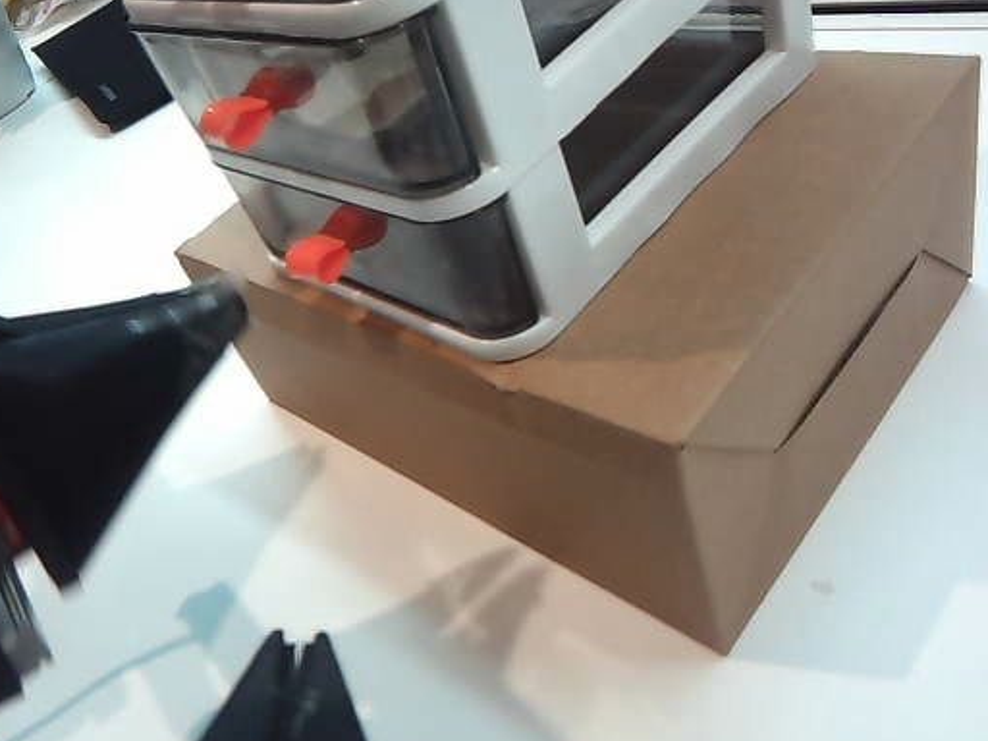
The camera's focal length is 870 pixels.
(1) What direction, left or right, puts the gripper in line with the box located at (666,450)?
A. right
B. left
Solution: A
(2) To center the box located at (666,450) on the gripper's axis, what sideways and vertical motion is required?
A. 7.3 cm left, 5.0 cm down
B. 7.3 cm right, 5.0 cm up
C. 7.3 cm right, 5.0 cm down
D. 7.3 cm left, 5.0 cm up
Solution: C
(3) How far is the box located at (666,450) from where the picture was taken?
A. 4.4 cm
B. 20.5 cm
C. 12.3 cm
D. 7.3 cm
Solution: B
